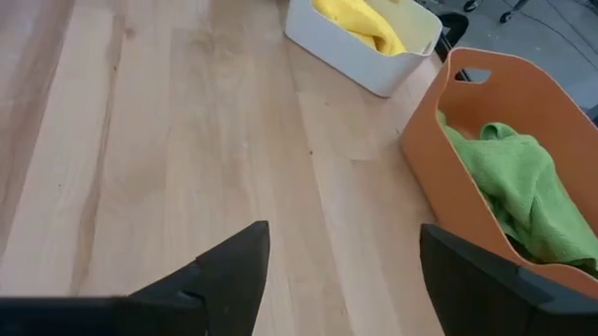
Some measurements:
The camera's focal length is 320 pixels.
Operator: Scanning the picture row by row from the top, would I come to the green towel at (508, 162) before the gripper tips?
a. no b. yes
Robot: b
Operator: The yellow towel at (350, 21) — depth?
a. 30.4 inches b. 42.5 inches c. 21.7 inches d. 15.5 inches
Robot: d
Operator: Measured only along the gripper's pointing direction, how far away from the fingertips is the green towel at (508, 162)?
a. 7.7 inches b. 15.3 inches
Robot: a
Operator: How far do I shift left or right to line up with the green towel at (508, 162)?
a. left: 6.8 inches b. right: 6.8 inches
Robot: b
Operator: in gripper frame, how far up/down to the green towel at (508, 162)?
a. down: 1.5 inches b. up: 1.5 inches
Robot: a
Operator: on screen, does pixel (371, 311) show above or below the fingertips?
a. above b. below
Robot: b
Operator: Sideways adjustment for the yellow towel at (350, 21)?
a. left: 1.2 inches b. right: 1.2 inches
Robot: b
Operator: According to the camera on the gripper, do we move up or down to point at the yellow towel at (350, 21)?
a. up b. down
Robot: a
